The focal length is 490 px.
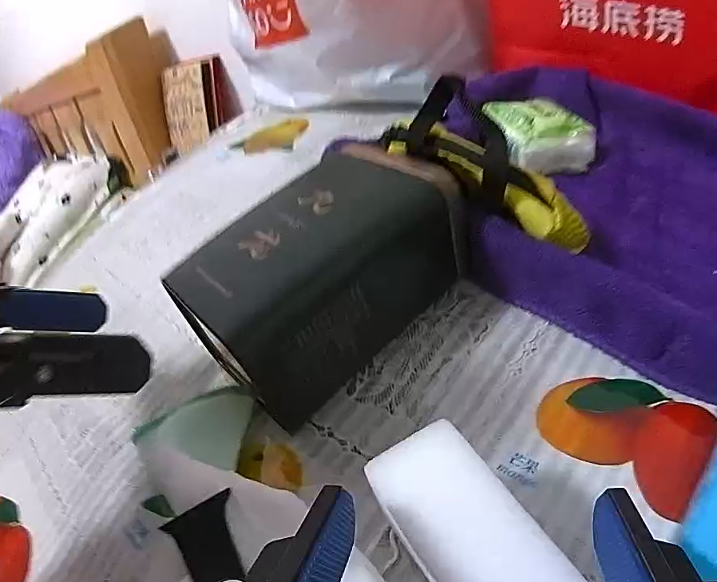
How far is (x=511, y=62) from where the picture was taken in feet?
1.26

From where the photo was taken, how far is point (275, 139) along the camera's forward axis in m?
0.45

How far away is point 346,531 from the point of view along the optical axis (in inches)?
4.17

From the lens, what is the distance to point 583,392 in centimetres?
18.6

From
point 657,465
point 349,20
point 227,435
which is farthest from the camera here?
point 349,20

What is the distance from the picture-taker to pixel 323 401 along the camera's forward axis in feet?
0.69

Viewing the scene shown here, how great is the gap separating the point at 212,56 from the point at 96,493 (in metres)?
0.78

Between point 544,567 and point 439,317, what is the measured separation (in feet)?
0.48

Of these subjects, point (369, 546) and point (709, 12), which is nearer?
point (369, 546)

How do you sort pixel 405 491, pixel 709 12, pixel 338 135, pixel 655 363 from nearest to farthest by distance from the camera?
pixel 405 491 → pixel 655 363 → pixel 709 12 → pixel 338 135

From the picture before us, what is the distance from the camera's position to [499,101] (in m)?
0.34

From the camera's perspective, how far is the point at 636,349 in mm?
181

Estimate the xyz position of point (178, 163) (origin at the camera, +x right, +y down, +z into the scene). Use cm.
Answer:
(-19.3, -13.6, 48.2)

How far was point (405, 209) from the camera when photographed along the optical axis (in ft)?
0.67

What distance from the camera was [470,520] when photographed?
114mm

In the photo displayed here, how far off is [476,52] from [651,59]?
16.1 centimetres

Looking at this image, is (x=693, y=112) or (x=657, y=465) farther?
(x=693, y=112)

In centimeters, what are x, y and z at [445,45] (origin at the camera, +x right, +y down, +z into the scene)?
(6.4, -21.9, 39.2)

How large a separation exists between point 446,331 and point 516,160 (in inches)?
5.28

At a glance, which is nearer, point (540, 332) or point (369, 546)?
point (369, 546)

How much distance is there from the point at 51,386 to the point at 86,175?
1.23 meters

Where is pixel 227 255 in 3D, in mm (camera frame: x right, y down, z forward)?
(-57, -16, 208)

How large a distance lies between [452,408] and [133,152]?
38.83 inches
